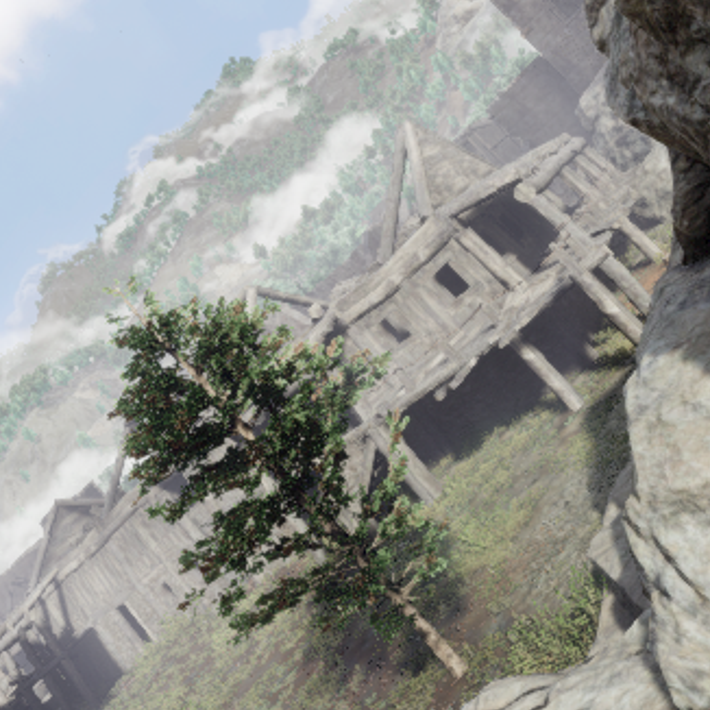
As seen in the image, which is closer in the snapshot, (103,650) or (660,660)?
(660,660)

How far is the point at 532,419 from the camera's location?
19.1 metres

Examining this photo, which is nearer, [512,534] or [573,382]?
[512,534]

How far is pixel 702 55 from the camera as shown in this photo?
183 inches

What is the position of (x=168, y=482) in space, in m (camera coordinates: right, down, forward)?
(-7.85, 5.15, 28.97)

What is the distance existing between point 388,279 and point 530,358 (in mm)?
5103

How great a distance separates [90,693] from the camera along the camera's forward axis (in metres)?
31.7

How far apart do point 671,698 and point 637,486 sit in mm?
1580

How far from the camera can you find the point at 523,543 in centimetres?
1350

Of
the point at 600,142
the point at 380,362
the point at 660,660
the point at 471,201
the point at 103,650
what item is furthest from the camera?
the point at 103,650

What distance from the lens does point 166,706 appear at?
73.8 ft

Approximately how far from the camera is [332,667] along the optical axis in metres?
16.0

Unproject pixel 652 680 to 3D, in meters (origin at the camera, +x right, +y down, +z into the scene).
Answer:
(2.38, 2.60, 6.27)

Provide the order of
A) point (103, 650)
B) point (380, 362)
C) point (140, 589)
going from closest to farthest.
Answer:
point (380, 362), point (140, 589), point (103, 650)

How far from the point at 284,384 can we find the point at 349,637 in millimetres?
8351

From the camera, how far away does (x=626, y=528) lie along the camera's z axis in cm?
656

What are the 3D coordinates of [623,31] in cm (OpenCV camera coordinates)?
(250, -307, 656)

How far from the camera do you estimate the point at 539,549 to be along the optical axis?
1312 cm

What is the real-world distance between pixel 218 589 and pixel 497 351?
54.3 ft

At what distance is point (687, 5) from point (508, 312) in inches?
523

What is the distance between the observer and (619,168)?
1106 inches

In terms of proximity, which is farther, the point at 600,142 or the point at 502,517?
the point at 600,142

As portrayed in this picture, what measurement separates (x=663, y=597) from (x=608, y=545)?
3.74m
